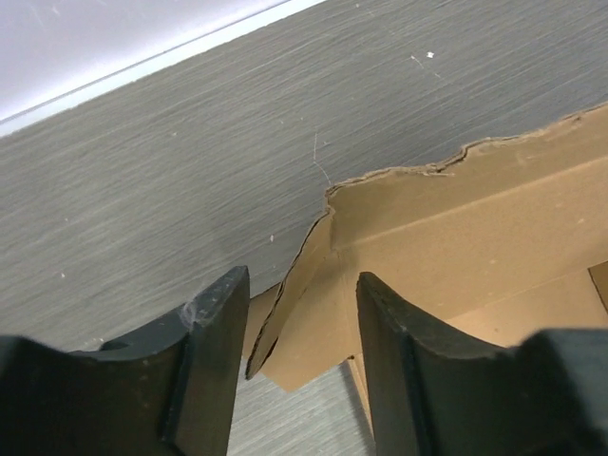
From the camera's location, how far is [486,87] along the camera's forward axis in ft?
1.30

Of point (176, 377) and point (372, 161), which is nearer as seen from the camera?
point (176, 377)

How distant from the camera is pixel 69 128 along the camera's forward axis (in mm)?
372

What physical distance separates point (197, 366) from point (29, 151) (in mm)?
395

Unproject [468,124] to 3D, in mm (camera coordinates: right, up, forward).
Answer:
(173, 110, 390)

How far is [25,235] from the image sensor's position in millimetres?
356

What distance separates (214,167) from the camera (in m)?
0.37

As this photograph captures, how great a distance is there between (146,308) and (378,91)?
0.32 metres

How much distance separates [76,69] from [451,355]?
0.43 meters

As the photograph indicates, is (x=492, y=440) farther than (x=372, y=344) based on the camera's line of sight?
No

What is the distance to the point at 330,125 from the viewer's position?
384 millimetres

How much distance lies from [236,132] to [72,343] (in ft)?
0.84

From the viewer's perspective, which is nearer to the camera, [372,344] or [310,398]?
[372,344]

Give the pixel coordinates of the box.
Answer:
(475, 238)

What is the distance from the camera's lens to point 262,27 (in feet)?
1.30

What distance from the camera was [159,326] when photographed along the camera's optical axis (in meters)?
0.09

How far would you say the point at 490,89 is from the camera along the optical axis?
0.40m

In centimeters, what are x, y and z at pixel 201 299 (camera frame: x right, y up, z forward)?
(-3.0, -2.0, 10.9)
